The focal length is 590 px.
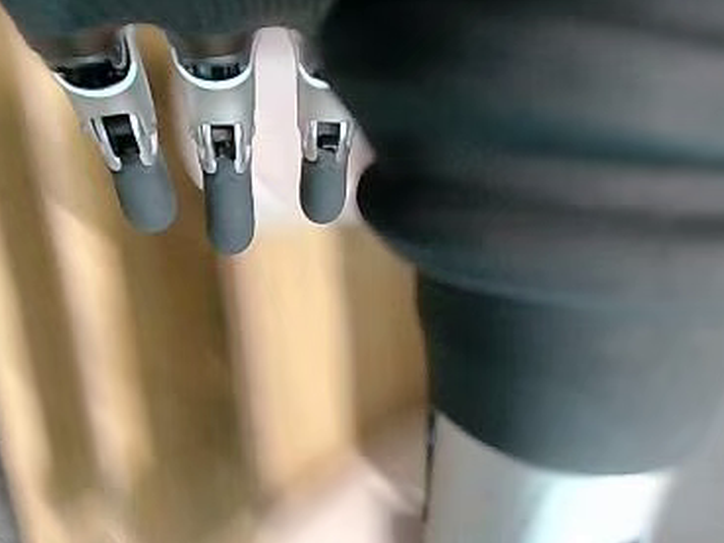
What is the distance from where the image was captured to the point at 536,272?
72 millimetres

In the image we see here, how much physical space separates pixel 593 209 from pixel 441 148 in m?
0.017

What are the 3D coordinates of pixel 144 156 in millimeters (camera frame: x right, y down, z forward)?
(-51, -27, 134)

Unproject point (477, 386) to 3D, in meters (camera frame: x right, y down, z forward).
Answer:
(0.017, 0.017, 0.092)

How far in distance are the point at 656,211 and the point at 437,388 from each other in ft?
0.146

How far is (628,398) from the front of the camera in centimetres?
8.5

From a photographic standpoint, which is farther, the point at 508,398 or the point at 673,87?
the point at 508,398

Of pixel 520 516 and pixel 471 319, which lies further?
pixel 520 516

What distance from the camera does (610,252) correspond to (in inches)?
2.76

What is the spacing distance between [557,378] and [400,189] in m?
0.034

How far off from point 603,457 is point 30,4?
0.099 m

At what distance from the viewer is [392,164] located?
74 mm

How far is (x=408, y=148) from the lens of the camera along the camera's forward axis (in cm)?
7.1

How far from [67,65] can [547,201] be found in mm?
72

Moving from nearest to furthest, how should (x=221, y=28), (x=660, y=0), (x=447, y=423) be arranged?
1. (x=660, y=0)
2. (x=221, y=28)
3. (x=447, y=423)

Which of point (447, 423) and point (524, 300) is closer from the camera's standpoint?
point (524, 300)

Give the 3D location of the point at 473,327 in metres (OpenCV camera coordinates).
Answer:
(0.015, 0.008, 0.085)

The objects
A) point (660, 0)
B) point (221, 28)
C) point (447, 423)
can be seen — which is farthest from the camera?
point (447, 423)

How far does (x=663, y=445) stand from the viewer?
0.091 m

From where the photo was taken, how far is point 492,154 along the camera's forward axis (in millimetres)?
68

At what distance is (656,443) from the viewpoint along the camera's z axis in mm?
90

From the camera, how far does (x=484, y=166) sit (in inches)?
2.72
